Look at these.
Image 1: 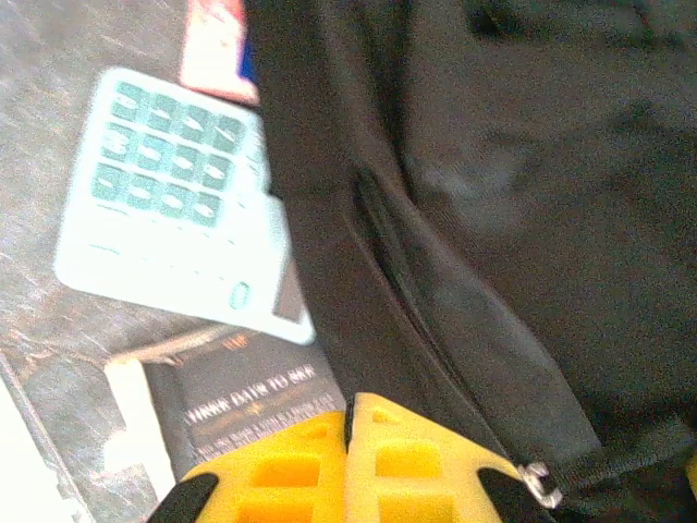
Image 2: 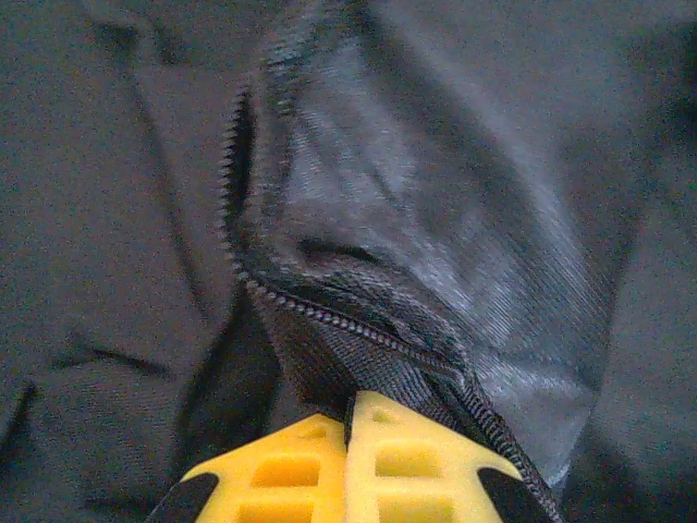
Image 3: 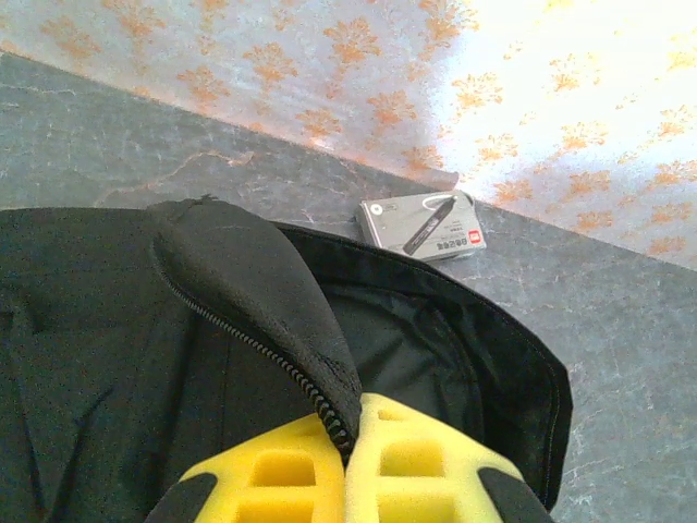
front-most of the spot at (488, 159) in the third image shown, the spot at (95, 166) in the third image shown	spot at (95, 166) in the third image shown
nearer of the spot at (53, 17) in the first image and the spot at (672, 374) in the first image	spot at (53, 17) in the first image
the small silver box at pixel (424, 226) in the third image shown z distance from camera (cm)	52.0
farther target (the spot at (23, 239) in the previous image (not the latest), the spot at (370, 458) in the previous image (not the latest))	spot at (23, 239) in the previous image (not the latest)
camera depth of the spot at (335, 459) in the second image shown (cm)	6.8
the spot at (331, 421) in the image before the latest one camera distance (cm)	8.1
